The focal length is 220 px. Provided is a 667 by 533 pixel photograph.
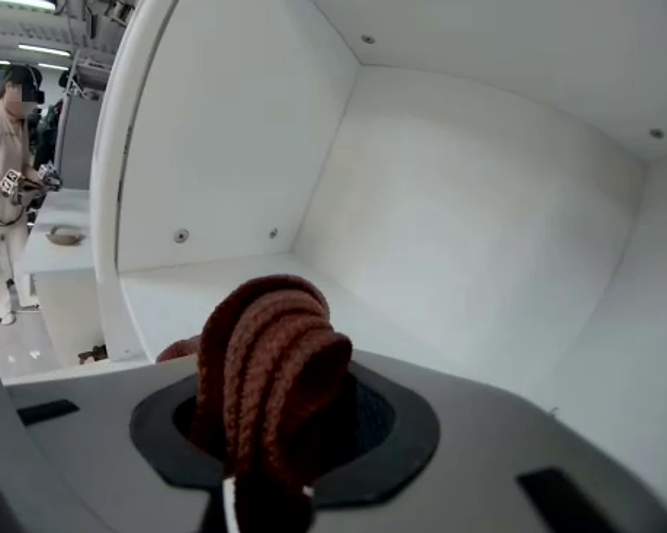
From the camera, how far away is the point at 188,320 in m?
0.14

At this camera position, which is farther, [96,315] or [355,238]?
[96,315]

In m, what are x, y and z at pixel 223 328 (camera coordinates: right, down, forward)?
(-0.033, 0.020, 0.062)

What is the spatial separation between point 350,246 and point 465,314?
0.532 ft

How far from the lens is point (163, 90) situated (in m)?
0.09

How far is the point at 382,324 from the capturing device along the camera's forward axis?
278mm

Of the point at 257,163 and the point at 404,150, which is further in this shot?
the point at 404,150

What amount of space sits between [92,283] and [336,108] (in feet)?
4.08

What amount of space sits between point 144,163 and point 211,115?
0.07 m

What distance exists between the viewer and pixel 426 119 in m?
0.22

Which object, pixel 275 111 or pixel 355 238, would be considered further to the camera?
pixel 355 238

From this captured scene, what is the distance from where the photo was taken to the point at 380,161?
260 millimetres

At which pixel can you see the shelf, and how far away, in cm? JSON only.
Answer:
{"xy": [239, 276], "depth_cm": 22.1}

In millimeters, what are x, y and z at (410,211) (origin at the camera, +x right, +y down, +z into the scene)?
(93, -63, 255)

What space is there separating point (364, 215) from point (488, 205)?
14.6cm

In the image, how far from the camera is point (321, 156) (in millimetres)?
277

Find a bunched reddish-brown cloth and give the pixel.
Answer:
(265, 368)

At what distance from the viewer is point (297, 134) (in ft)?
0.72

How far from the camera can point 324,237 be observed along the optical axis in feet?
1.02
